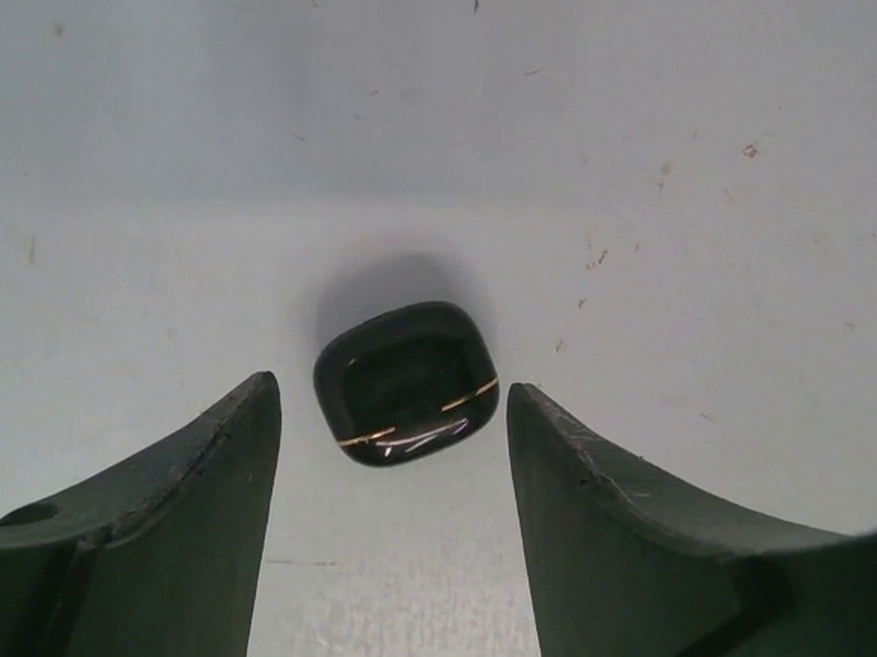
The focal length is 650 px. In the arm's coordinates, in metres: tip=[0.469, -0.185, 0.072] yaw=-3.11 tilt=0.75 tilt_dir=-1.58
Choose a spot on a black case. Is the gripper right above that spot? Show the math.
Black case: at (408, 382)
Spot straight below the gripper: (385, 360)
Offset right in the picture ~ 0.007 m
Offset up in the picture ~ -0.007 m
Picture right, in the arm's axes = (cos(yaw), sin(yaw)) = (cos(-3.11), sin(-3.11)) = (-1.000, -0.032)
Picture up, in the arm's axes = (-sin(yaw), cos(yaw)) = (0.032, -1.000)
Move = offset right * picture right + offset up * picture up = 0.007 * (-1.000, -0.032) + (-0.007) * (0.032, -1.000) = (-0.007, 0.007) m
Target = tip + move = (0.469, -0.185) + (-0.007, 0.007) = (0.462, -0.178) m
Distance to move = sqrt((-0.007)**2 + 0.007**2) = 0.010 m
Lined up (within 0.02 m)? 0.010 < 0.02, so yes
